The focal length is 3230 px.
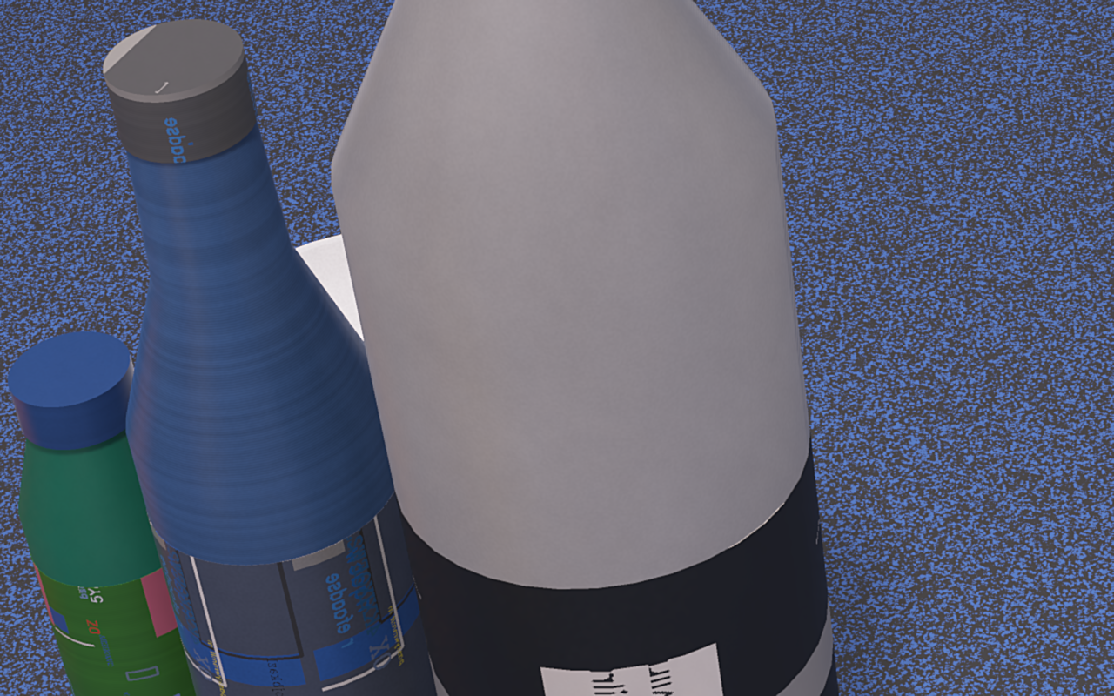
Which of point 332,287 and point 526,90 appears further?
point 332,287

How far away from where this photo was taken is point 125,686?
0.81m

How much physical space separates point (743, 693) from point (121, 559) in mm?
186

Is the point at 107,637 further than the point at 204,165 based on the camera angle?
Yes

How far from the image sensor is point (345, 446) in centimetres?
71.9

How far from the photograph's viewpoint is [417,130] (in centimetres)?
60.3

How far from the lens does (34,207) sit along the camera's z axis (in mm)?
1073

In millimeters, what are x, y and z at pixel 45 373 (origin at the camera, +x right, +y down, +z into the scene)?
(-123, 6, 777)

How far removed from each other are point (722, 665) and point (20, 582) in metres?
0.31

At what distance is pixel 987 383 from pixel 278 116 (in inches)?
11.42

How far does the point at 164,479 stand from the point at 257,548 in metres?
0.03

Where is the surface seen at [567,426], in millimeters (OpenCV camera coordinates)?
(2, 15, 619)

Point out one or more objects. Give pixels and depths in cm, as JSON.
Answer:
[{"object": "bottle", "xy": [93, 521], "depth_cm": 78.1}]

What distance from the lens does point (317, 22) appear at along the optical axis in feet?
3.76

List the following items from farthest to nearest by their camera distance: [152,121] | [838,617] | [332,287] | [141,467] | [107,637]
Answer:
[332,287], [838,617], [107,637], [141,467], [152,121]

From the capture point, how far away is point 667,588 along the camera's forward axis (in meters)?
0.65

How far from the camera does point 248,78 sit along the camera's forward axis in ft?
2.24

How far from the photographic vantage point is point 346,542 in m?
0.73
